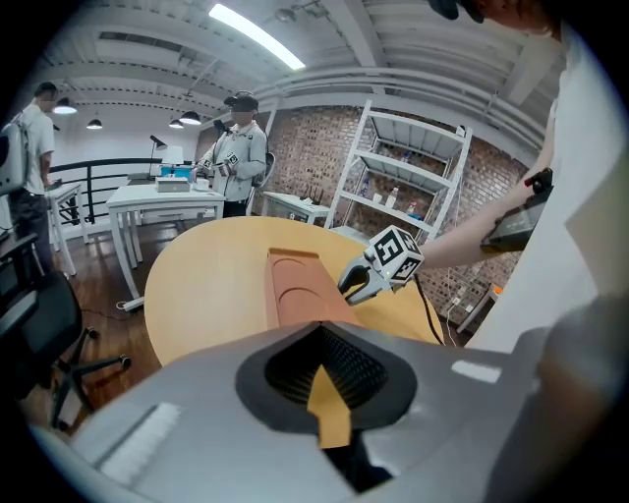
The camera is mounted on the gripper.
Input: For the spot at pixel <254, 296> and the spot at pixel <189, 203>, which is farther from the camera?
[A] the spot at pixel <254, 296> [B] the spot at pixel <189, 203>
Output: [B]
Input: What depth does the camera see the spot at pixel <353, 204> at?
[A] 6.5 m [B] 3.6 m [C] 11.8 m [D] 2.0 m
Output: [D]
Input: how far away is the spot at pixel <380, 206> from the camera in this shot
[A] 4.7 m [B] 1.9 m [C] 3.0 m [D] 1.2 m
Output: [D]
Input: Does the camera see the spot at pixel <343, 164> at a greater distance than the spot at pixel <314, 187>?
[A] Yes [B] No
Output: [B]
